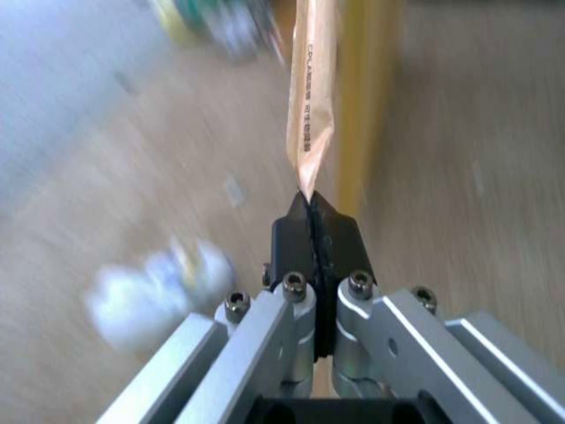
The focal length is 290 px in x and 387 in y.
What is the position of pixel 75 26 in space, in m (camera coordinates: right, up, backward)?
(-0.749, 0.500, -1.014)

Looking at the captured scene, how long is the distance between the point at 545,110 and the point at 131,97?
0.827 metres

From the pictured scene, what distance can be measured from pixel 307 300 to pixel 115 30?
1.117 m

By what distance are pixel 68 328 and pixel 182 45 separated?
24.84 inches

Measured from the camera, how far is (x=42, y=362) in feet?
1.119

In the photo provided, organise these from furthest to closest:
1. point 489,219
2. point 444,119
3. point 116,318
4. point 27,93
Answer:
point 27,93, point 444,119, point 489,219, point 116,318

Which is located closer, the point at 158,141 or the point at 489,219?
the point at 489,219

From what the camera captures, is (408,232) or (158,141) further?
(158,141)

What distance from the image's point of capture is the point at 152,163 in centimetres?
52.3

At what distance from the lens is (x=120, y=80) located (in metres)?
0.731

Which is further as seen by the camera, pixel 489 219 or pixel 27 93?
pixel 27 93

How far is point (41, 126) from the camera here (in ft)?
2.145

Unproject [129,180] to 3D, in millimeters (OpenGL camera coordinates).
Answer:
(-275, 42, -506)

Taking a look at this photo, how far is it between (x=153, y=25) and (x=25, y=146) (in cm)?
48.9

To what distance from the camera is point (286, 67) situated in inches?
25.65

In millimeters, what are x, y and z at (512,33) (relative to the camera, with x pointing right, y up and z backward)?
(498, 289, -609)

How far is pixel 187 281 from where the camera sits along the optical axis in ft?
1.028

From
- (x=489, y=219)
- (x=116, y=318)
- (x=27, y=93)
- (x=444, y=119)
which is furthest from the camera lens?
(x=27, y=93)

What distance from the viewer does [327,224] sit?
0.118 meters

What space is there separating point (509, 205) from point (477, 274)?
108 millimetres

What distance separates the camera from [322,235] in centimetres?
11.4

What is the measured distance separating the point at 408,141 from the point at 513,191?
0.501ft

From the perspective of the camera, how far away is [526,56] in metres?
0.556
